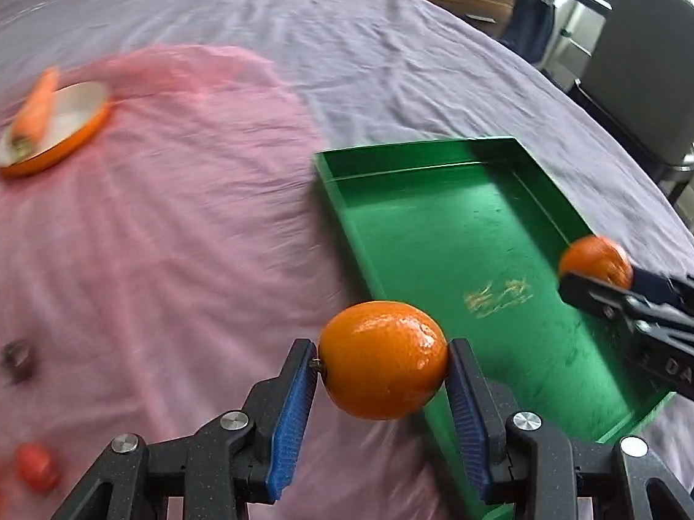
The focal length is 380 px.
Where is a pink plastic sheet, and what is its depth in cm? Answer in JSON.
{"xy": [162, 268], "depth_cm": 23.0}
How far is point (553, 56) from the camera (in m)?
1.608
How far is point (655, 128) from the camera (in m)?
0.784
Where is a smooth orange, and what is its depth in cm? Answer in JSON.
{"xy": [380, 351], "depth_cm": 10.4}
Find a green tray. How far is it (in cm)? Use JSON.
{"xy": [459, 229], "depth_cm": 31.9}
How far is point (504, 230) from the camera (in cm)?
33.0
